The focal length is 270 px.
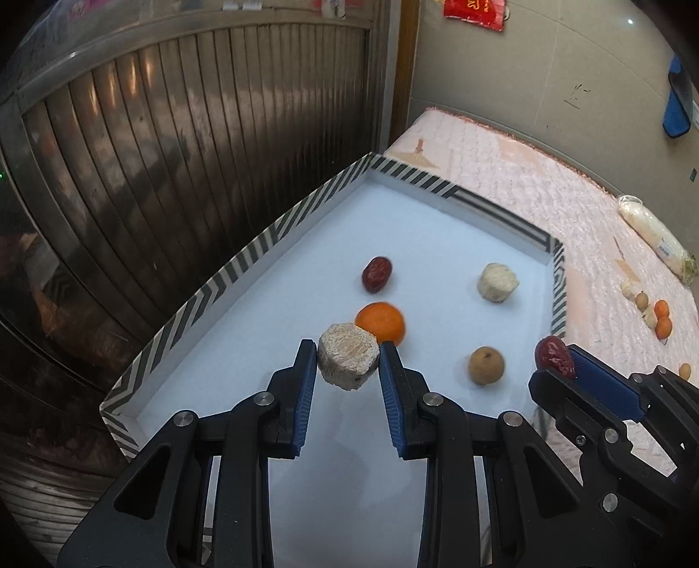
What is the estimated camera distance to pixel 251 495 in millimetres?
43

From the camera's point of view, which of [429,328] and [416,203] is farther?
[416,203]

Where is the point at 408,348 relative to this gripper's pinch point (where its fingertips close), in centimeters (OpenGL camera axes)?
(4.2, -0.7, -4.2)

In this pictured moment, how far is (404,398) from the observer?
0.081 meters

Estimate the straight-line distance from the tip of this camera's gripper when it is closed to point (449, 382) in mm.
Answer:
78

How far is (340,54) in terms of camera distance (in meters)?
0.350

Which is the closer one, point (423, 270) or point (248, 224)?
point (423, 270)

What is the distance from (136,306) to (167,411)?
0.454 feet

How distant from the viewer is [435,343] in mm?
175

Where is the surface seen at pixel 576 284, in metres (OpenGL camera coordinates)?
(0.251, 0.001, -0.214)

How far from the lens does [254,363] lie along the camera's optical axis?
6.35 inches

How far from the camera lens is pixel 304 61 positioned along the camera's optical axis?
0.945ft

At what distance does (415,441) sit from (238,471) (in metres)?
0.047

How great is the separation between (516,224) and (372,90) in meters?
0.508

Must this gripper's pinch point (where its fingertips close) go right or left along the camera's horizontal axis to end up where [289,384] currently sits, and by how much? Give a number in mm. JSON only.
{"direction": "left", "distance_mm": 19}

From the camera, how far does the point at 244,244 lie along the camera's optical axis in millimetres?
367

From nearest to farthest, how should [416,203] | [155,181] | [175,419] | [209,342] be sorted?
1. [175,419]
2. [209,342]
3. [155,181]
4. [416,203]

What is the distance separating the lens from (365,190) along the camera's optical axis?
27.5 cm

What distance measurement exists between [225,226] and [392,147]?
0.265m

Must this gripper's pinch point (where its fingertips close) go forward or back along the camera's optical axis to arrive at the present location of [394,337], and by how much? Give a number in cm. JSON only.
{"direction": "forward", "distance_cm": 2.6}

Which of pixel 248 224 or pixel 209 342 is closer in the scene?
pixel 209 342

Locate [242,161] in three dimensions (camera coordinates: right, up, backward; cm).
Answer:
(-12.9, 15.4, -29.3)

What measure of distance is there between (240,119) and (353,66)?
317 millimetres

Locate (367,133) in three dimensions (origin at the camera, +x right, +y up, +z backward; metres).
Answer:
(0.054, 0.386, -0.608)

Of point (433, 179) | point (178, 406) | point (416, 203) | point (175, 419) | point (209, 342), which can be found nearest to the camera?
point (175, 419)

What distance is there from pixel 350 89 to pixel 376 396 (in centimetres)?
54.9

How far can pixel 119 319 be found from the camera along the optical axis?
191 millimetres
